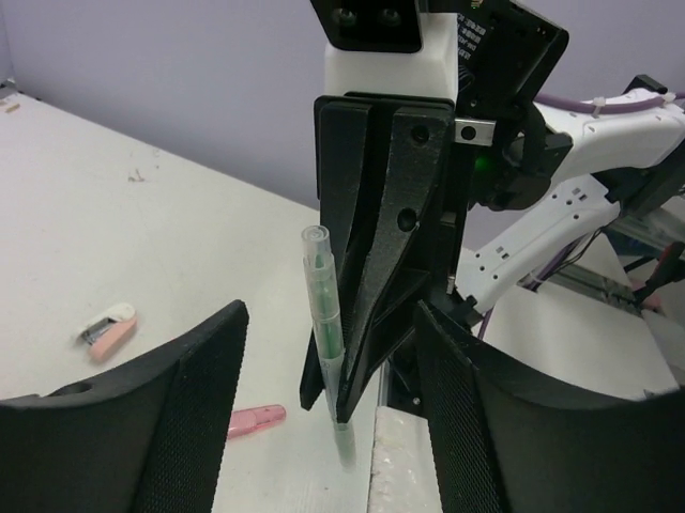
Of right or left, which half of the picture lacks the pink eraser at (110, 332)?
right

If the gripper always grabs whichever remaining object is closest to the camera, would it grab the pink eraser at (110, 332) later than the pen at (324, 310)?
yes

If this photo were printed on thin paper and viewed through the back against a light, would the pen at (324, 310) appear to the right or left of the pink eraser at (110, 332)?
left

